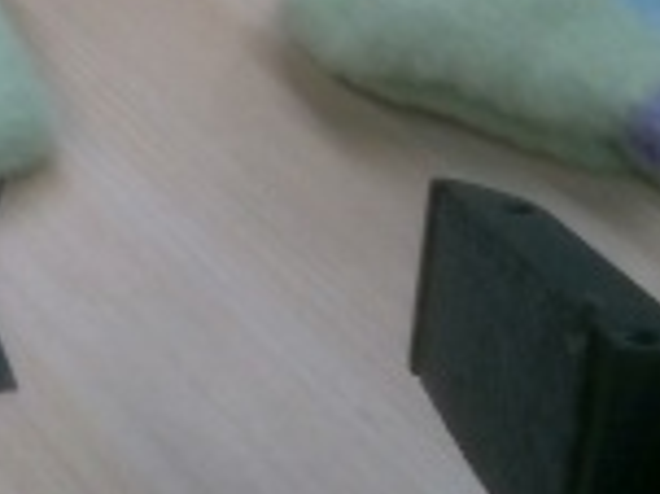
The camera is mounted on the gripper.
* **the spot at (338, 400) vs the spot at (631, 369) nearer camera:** spot at (631, 369)
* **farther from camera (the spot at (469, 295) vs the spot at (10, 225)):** spot at (10, 225)
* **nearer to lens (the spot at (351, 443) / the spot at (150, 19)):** spot at (351, 443)
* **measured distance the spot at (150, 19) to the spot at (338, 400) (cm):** 9.2
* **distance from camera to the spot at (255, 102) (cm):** 19.2
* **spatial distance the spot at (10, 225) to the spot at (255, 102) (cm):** 5.5
